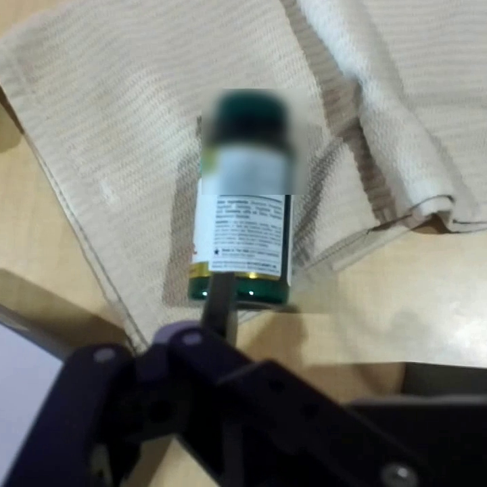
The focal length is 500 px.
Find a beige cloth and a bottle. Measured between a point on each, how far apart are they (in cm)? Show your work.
Beige cloth: at (112, 66), depth ≈ 29.3 cm
Bottle: at (241, 234), depth ≈ 23.7 cm
Gap across the image ≈ 12.9 cm
Depth gap = 29.3 - 23.7 = 5.6 cm
Distance = sqrt(gap across the image^2 + depth gap^2) = sqrt(12.9^2 + 5.6^2) = 14.1 cm
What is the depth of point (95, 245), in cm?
27.5
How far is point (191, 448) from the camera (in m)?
0.113
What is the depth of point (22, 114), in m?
0.283
